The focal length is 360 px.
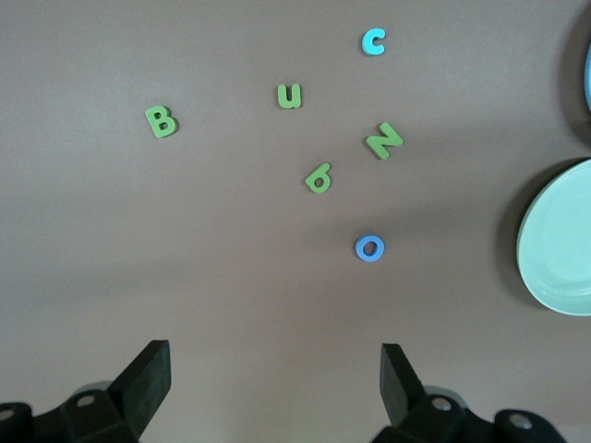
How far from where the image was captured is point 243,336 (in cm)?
46.0

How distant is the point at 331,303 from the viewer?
1.482ft

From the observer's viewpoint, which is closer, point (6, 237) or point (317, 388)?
point (6, 237)

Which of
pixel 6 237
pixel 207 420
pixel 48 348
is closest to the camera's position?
pixel 6 237

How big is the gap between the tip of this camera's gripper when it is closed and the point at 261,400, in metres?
0.372

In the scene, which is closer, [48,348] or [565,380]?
[48,348]

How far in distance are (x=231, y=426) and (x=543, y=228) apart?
0.484 metres

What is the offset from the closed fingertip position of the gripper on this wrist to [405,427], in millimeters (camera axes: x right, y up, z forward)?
(38, 11, -74)

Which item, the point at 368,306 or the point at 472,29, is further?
the point at 368,306

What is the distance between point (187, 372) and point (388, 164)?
1.208 feet

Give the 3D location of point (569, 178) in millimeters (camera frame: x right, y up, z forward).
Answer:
(310, 54, 406)

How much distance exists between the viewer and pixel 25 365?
459mm

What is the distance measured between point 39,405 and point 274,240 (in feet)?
1.291

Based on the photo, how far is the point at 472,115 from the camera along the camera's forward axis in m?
0.395

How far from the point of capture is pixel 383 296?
1.484 ft

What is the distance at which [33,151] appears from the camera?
38.6 cm

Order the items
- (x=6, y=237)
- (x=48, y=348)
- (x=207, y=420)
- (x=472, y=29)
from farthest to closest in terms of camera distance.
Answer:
(x=207, y=420)
(x=48, y=348)
(x=6, y=237)
(x=472, y=29)

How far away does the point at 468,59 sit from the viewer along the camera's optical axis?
37.9 cm

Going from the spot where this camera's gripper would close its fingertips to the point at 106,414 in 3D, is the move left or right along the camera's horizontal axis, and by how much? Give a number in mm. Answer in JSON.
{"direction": "left", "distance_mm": 42}

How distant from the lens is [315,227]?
423mm

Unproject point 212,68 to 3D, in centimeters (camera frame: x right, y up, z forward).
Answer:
(-8.9, 16.3, 37.1)

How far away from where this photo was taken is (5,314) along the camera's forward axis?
438 mm

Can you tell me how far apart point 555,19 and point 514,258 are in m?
0.267

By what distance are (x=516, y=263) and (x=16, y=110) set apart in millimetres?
601

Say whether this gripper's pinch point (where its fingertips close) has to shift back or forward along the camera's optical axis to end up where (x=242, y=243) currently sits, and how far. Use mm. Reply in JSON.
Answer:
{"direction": "forward", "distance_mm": 261}

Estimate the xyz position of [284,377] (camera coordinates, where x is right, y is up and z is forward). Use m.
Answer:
(-0.018, -0.204, 0.479)

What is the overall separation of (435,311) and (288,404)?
0.776 ft
